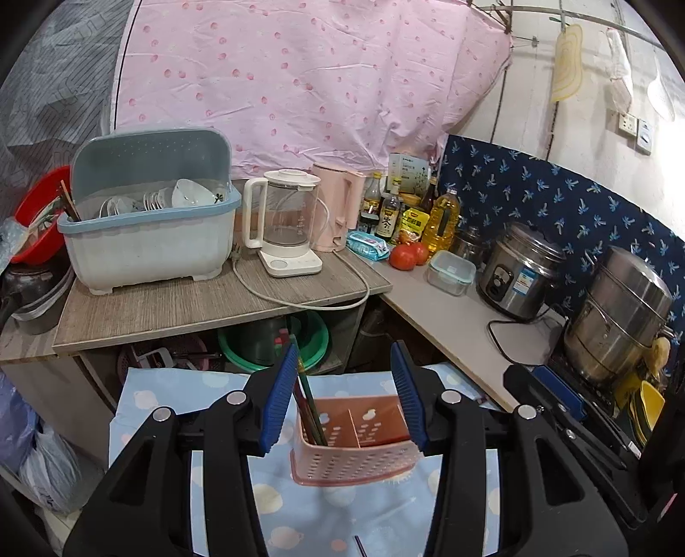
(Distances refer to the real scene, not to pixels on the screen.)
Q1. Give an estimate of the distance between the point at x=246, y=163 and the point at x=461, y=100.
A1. It's about 36.7in.

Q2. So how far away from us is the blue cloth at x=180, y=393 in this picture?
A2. About 13.4in from the camera.

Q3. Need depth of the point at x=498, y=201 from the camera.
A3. Somewhere near 36.1in.

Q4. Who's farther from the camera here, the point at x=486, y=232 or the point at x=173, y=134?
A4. The point at x=486, y=232 is further away.

